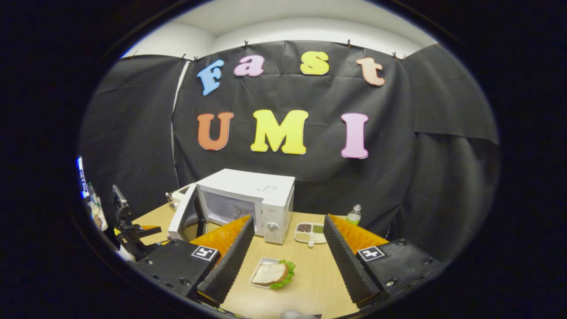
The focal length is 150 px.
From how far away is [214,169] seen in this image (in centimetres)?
95.8

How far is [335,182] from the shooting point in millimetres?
827

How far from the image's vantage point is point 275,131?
87.2 cm

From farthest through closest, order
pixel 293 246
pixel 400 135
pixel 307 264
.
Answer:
pixel 400 135 > pixel 293 246 > pixel 307 264

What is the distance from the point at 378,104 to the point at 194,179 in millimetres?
1451

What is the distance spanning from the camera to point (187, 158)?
948 mm

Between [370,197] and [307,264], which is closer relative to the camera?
[307,264]

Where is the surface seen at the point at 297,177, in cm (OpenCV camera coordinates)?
(7.0, 10.8, 87.8)

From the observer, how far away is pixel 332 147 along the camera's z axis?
31.58 inches

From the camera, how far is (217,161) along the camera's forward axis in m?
0.944

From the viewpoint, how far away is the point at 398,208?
29.05 inches

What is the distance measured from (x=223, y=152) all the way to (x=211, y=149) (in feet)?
0.341

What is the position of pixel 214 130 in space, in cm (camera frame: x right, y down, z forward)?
(-50.8, -25.9, 89.6)

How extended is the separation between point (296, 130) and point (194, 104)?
84.0 cm

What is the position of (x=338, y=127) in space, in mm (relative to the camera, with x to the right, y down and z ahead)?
(312, -236, 775)

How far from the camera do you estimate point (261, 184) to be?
0.601 metres

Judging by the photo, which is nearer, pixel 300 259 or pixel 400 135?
pixel 300 259

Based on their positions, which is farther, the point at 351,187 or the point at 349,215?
the point at 351,187

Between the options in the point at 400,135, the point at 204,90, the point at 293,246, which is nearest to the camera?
the point at 293,246

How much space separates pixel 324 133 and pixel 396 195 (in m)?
0.695

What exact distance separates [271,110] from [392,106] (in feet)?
2.624

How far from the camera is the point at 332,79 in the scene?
72.9 centimetres

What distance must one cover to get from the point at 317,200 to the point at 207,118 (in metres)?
1.014
